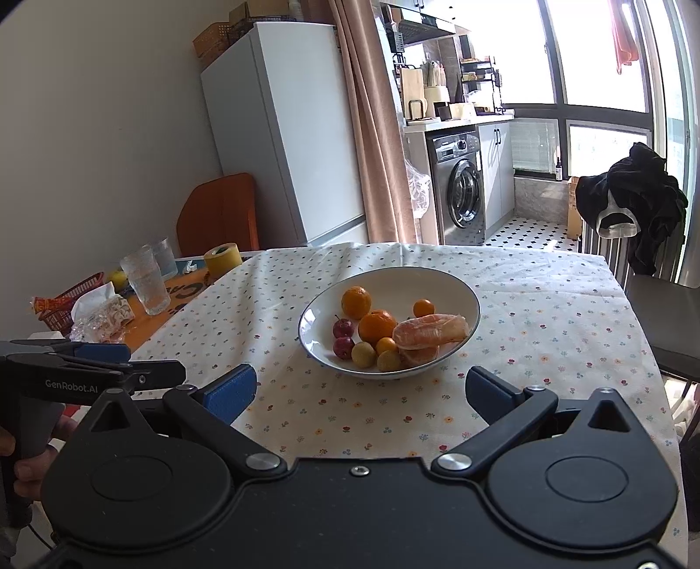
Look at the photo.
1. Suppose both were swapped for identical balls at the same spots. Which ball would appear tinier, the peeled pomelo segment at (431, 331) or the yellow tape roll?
the yellow tape roll
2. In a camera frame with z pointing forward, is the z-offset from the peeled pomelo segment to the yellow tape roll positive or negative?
positive
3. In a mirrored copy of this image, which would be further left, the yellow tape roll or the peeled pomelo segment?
the peeled pomelo segment
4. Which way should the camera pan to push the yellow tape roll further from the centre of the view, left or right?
right
